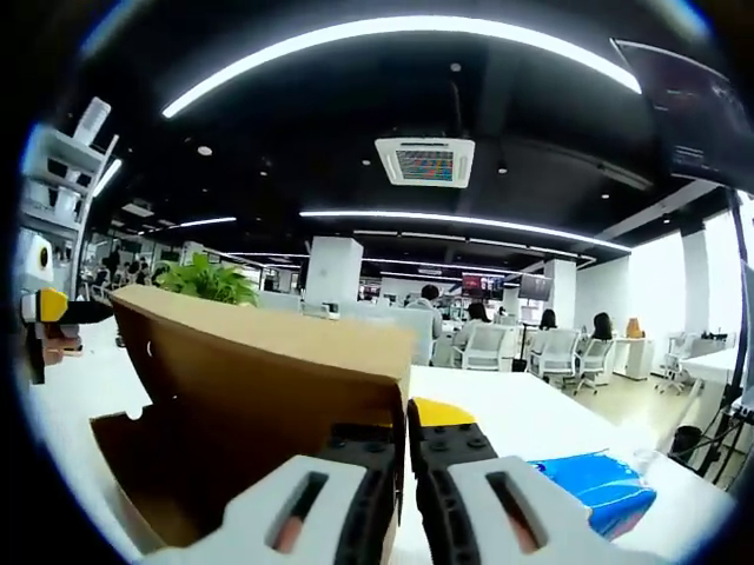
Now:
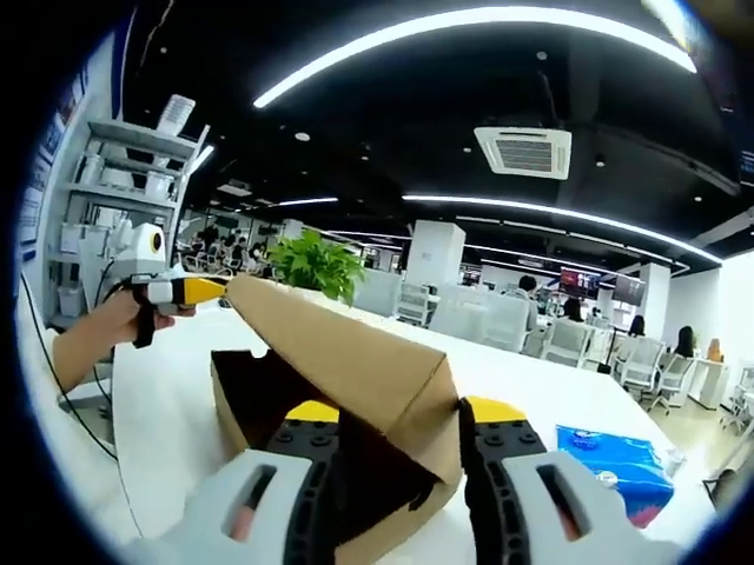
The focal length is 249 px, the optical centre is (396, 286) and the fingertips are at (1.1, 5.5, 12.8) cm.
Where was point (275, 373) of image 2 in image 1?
[169, 431]
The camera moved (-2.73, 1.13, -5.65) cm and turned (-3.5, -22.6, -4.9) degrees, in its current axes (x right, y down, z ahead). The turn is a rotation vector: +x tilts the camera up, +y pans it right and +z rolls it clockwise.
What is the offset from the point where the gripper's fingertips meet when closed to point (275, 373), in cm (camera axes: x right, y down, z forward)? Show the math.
In image 1: (169, 431)
Lens distortion: too large to triangulate
Depth ~ 25.6 cm
Right of the camera ~ -14.4 cm
Down from the camera ~ 10.4 cm
From the fingertips = (right, down, depth) - fingertips = (-14.4, 10.4, 25.6) - (1.1, 5.5, 12.8) = (-15.5, 4.9, 12.8) cm
Between the fingers? no
